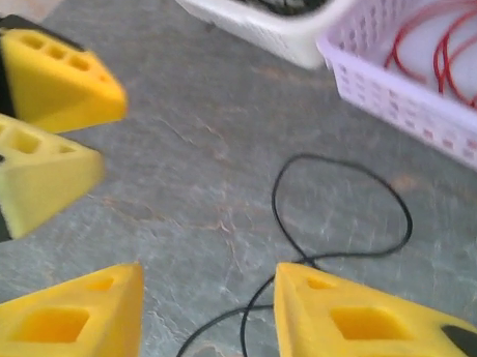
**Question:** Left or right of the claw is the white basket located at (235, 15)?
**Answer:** right

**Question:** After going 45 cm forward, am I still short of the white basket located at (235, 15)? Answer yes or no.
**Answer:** No

